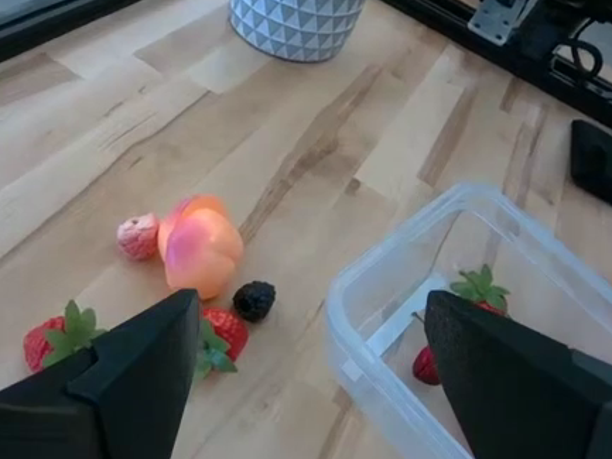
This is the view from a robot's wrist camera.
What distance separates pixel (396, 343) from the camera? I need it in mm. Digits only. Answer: 302
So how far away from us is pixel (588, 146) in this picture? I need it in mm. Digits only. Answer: 530
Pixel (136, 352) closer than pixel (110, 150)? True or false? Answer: true
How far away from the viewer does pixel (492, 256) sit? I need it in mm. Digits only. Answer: 364
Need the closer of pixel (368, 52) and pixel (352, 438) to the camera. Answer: pixel (352, 438)
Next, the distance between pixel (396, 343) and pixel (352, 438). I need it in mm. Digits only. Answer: 68
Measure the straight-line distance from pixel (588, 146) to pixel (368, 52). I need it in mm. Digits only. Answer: 267
